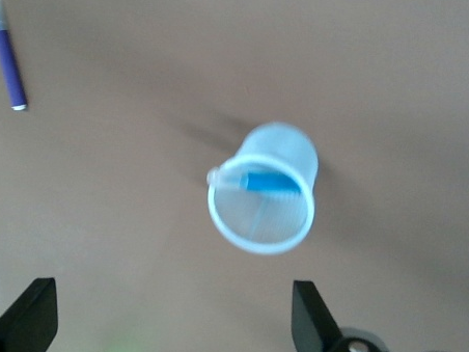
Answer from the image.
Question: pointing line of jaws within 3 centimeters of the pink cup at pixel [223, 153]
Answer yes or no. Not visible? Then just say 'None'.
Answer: None

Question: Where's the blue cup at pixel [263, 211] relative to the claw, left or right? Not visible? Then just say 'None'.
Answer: Confirmed: right.

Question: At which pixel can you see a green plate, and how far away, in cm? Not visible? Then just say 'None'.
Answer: None

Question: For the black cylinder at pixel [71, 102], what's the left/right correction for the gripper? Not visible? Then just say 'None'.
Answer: None

